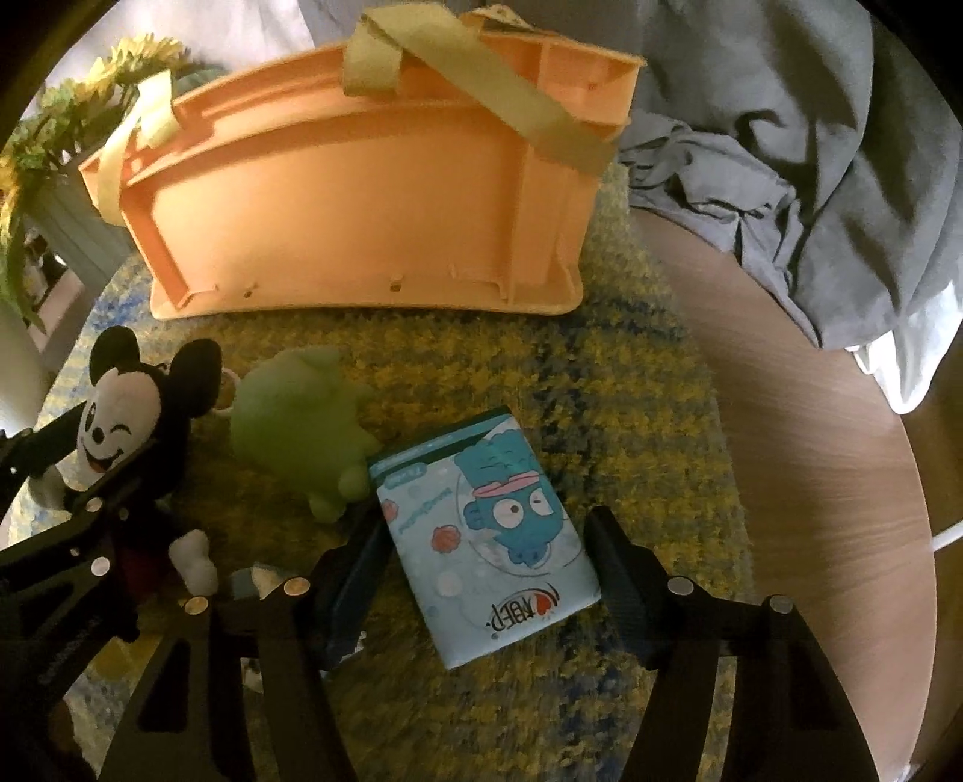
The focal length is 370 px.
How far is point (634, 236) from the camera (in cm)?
25.1
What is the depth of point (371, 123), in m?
0.104
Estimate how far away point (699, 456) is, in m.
0.155
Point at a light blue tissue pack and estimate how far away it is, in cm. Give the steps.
Location: (488, 530)
Opposite edges: (403, 570), (561, 502)
Size in pixels = sqrt((561 - 403)**2 + (570 - 502)**2) = 172 px
Physical size ~ 4.9 cm
Distance from the camera = focal length * physical size / size in pixels = 370 * 4.9 / 172 = 10.5 cm
